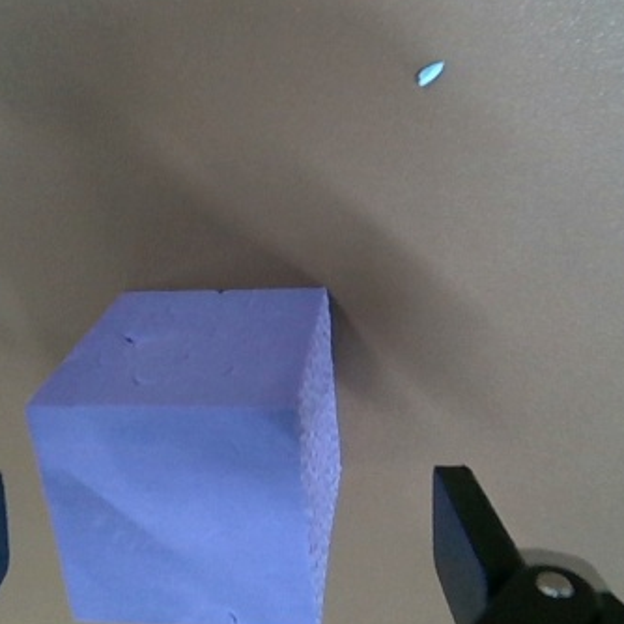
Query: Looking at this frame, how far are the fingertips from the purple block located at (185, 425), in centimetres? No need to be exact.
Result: 3 centimetres.
